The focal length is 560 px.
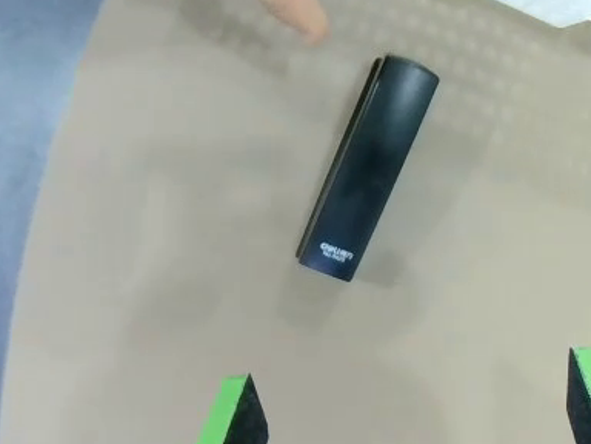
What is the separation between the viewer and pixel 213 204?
306mm

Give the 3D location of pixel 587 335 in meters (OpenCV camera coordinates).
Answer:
(0.181, 0.072, 0.311)

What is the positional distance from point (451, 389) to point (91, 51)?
11.40 inches

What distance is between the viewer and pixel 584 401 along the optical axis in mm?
111

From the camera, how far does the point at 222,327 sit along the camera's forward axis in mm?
312

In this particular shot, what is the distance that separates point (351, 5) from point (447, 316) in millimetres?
186

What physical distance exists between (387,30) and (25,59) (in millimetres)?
1184

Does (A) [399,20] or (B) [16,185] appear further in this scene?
(B) [16,185]

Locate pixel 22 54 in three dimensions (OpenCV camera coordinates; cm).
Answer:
(-67.1, -39.4, 120.4)

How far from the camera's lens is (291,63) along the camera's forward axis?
30.0cm

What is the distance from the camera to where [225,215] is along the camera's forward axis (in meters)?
0.31

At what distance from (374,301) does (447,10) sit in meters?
0.17

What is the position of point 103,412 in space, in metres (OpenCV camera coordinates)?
(-0.120, 0.115, 0.317)

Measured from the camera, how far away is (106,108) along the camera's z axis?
302 mm

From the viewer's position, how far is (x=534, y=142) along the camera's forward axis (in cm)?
30.2

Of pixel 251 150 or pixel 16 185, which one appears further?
pixel 16 185

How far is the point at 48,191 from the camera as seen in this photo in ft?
1.00

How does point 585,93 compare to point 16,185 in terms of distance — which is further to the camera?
point 16,185

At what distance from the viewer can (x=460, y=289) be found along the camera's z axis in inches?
12.18

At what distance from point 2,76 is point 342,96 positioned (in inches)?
47.62

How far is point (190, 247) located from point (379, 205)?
0.366 feet
